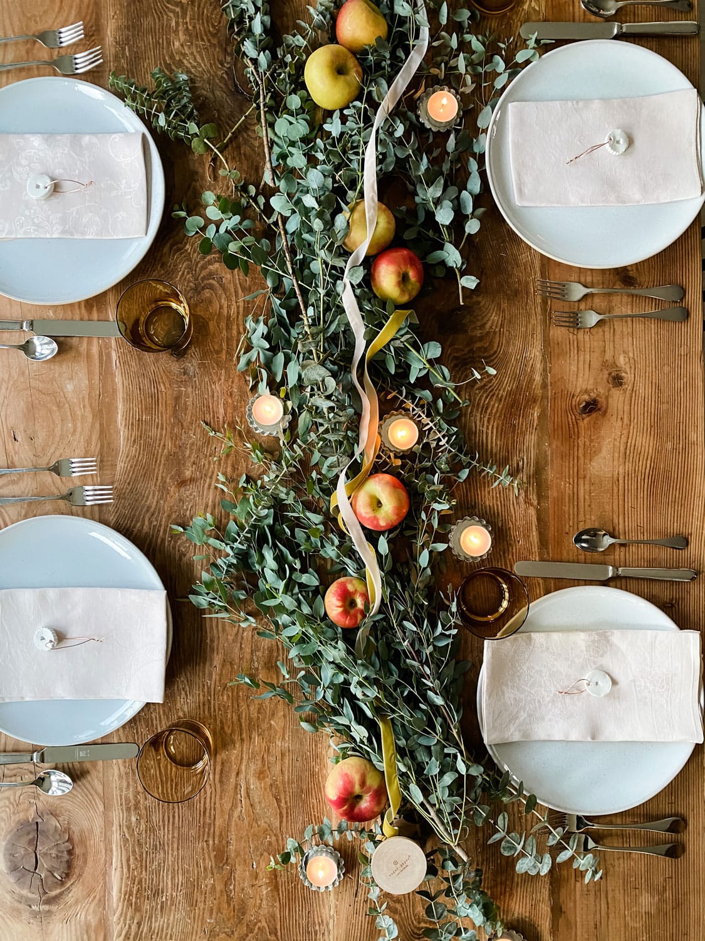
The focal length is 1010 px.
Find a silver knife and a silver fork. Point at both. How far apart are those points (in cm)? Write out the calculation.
Silver knife: at (599, 571), depth ≈ 117.5 cm
Silver fork: at (581, 291), depth ≈ 118.2 cm
Gap across the image ≈ 32.6 cm
Depth gap = 118.2 - 117.5 = 0.7 cm
Total distance = √(gap across the image² + depth gap²) = √(32.6² + 0.7²) = 32.6 cm
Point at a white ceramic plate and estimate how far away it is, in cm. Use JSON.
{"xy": [590, 760], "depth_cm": 115.6}
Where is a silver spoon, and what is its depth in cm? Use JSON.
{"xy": [607, 540], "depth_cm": 118.0}
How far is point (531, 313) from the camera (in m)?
1.19
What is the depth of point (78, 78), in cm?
116.6
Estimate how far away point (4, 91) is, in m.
1.14
